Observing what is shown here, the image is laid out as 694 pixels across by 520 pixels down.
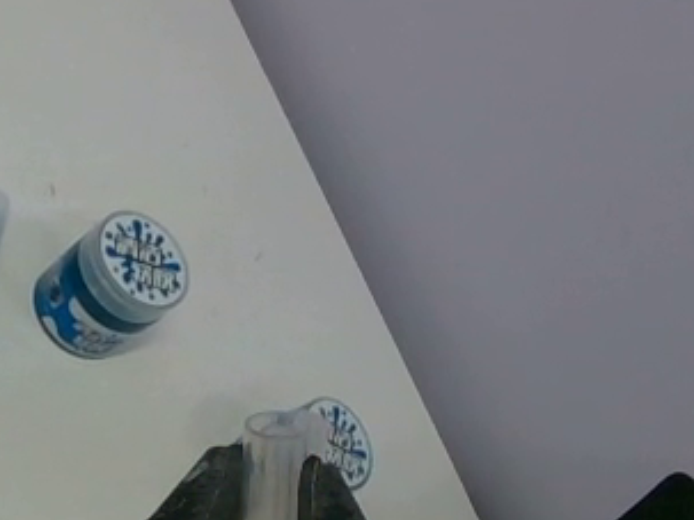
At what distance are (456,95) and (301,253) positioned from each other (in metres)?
0.187

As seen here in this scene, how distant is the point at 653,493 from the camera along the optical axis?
0.208 meters

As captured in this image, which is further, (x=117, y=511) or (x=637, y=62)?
(x=637, y=62)

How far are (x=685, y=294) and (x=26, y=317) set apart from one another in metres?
0.477

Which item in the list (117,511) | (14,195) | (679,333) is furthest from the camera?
(679,333)

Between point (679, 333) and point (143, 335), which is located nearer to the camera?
point (143, 335)

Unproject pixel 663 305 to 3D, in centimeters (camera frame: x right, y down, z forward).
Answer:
(24.2, 3.6, 70.2)

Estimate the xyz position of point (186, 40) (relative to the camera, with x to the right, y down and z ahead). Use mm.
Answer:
(-134, -181, 772)

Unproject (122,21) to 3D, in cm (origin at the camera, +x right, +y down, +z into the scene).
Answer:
(-17.5, -18.3, 71.9)

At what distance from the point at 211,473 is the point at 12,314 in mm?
420

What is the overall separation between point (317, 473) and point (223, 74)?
0.693m

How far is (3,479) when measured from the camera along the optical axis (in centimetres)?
45.5

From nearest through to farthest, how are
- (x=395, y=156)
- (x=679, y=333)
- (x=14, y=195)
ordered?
(x=14, y=195)
(x=679, y=333)
(x=395, y=156)

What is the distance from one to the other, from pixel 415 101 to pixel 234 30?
177 millimetres

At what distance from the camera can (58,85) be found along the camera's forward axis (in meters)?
0.631

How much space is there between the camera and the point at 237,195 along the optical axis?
2.366ft

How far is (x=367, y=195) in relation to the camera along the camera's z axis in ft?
2.753

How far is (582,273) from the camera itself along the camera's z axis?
2.411ft

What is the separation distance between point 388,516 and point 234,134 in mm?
334

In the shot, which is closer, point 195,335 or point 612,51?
point 195,335

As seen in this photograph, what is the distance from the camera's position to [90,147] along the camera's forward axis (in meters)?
0.624

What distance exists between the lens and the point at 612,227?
2.360 ft

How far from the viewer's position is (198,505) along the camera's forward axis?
0.113 m
